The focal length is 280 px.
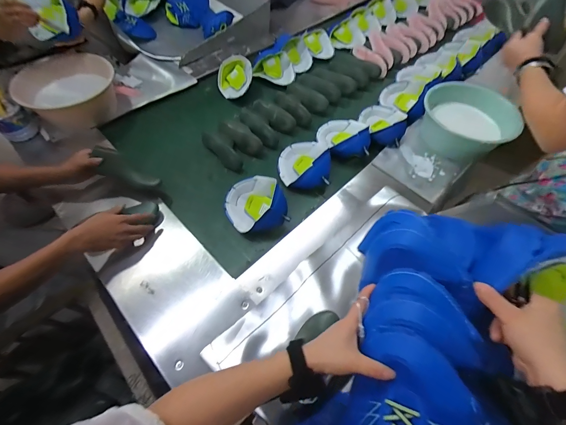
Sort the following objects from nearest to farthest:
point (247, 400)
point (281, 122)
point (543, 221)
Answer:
point (247, 400)
point (543, 221)
point (281, 122)

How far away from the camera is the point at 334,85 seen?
1.179 metres

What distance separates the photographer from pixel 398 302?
383 mm

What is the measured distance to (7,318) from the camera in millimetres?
648

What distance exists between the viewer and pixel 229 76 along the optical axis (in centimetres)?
115.6

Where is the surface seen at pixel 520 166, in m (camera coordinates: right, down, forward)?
(0.783, -0.153, 0.930)

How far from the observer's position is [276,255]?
78.2 centimetres

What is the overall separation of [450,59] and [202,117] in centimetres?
110.9

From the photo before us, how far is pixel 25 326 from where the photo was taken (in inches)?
27.59

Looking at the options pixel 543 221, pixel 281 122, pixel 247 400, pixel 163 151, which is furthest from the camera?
pixel 281 122

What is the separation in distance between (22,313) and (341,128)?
3.510 feet

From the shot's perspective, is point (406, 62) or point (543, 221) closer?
point (543, 221)

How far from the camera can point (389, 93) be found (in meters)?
1.165

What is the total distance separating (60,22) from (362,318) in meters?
1.088

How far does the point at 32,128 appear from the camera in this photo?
98.2cm

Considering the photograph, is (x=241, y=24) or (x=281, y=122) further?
(x=241, y=24)

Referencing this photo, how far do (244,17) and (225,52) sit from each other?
0.231m

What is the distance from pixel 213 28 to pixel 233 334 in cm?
119.9

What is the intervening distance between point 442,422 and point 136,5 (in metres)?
1.766

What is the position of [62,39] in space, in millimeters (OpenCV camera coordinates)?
(-686, -536, 878)

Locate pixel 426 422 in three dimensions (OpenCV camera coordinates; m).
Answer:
(0.161, 0.235, 0.317)

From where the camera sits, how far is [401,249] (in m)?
0.414

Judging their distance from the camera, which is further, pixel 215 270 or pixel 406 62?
pixel 406 62
